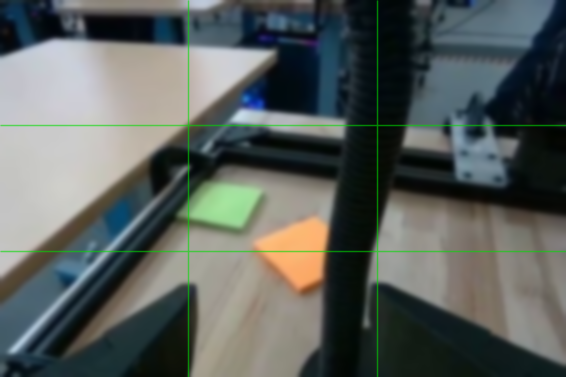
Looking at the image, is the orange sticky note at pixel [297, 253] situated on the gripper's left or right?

Right.

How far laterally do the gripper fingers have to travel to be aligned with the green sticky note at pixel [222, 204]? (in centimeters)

Left by 4.3 cm.

